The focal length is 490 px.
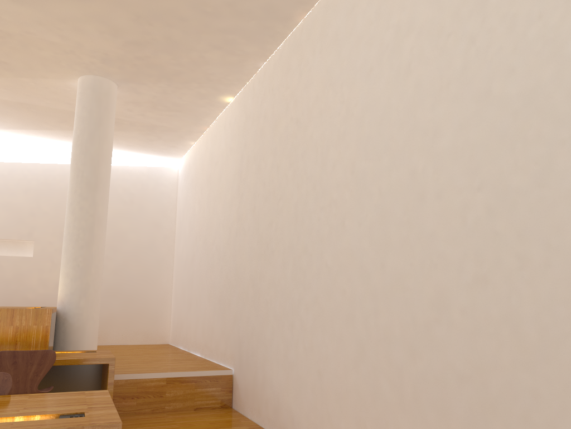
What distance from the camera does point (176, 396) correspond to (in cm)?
488

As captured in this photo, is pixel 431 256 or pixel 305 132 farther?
pixel 305 132

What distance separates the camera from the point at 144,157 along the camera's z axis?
8802 millimetres

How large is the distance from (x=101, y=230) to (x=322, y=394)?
10.4 feet

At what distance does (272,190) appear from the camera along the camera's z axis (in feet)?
14.9

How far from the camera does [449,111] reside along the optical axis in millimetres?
2409

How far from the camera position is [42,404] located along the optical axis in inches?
83.2

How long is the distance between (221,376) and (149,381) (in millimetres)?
726

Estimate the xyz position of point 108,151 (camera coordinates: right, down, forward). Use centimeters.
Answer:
(-198, -70, 552)

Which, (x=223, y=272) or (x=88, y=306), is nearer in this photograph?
(x=88, y=306)

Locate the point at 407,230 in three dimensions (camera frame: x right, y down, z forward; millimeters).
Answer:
(652, 88, 2632)

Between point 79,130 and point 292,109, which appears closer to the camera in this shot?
point 292,109

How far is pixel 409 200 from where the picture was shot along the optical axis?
2640mm

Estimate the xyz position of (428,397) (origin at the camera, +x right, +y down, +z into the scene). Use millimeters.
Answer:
(687, 880, 2376)

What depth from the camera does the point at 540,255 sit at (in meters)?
1.87

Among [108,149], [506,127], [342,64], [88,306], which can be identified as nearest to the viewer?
[506,127]

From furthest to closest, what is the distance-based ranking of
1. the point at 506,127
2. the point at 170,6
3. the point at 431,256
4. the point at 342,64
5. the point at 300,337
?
the point at 170,6
the point at 300,337
the point at 342,64
the point at 431,256
the point at 506,127

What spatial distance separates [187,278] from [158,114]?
2523 millimetres

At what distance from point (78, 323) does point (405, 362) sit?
3.71 metres

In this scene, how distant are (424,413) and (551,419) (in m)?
0.72

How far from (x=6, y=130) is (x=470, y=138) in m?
7.34

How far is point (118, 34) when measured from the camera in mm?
4653

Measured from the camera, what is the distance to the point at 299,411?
144 inches
